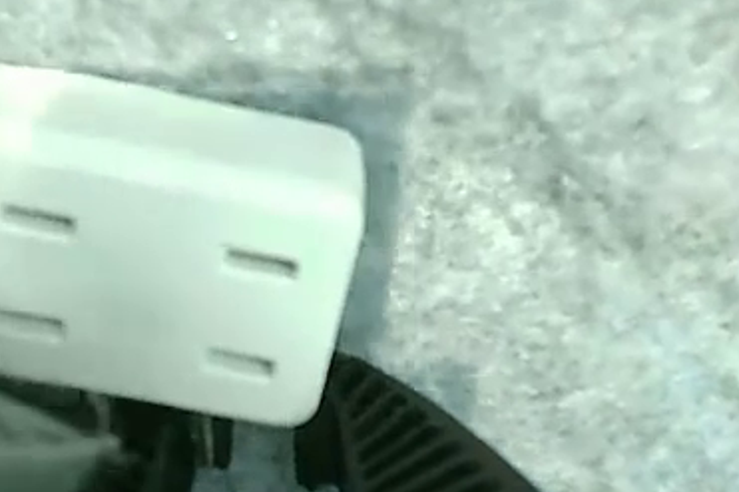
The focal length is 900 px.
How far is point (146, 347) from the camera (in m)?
0.09
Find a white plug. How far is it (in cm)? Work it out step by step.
Position in the image: (98, 234)
Edge pixels: (50, 381), (112, 81)
Span in pixels = sqrt((112 - 50)^2 + (381 - 81)^2) = 306 px
Physical span ≈ 3.1 cm
Depth = focal length * physical span / span in pixels = 900 * 3.1 / 306 = 9.1 cm
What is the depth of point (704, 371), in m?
0.12
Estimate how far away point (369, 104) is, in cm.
10.1
